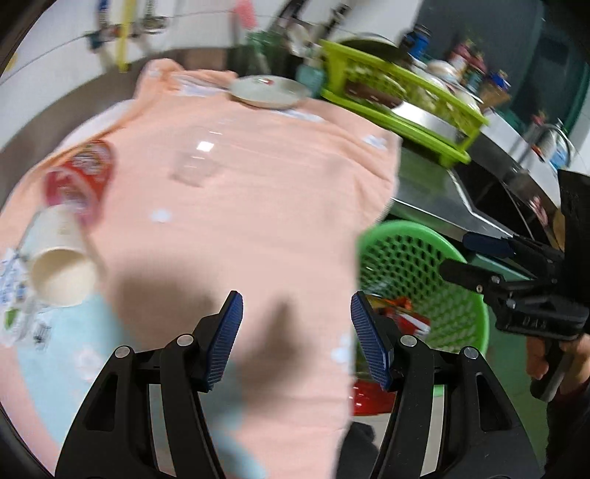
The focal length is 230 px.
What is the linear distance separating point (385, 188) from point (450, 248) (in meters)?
0.17

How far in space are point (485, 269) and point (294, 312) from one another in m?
0.15

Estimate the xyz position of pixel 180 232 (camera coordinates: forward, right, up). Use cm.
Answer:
(20.5, -11.6, 0.5)

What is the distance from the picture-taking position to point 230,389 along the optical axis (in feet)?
0.44

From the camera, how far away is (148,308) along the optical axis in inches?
6.05

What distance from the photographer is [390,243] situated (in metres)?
0.36

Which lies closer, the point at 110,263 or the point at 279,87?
the point at 110,263

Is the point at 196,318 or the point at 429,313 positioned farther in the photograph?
the point at 429,313

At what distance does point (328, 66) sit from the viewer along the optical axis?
0.37 m

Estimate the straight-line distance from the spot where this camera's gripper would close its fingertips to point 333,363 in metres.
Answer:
0.08

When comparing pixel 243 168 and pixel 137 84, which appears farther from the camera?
pixel 137 84

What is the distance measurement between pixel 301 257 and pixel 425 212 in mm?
246

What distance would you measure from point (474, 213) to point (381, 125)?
0.931 ft

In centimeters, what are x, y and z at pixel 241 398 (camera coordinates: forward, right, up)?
(13.2, -4.0, -11.7)

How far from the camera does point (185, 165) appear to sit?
26.4 centimetres

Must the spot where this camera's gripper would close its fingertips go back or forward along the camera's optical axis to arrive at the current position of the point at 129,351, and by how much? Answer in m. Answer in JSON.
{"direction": "back", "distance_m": 0.071}

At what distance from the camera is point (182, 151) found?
27.9cm

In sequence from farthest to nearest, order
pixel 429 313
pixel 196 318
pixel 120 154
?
pixel 429 313 → pixel 120 154 → pixel 196 318

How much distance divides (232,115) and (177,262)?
0.31 m

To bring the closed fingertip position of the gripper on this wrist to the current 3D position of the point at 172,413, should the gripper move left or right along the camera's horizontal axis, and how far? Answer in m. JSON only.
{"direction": "left", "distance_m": 0.033}

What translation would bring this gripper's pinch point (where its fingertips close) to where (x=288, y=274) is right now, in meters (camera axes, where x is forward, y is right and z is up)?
(0.073, -0.007, 0.002)

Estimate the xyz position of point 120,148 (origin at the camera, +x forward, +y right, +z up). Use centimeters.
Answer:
(26.3, -28.3, 14.4)

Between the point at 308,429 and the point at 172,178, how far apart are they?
297mm

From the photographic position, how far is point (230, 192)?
0.25 meters

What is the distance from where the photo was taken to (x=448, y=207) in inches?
14.35

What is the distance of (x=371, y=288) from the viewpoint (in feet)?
1.53

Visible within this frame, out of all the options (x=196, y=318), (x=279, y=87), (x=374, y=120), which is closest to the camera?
(x=196, y=318)
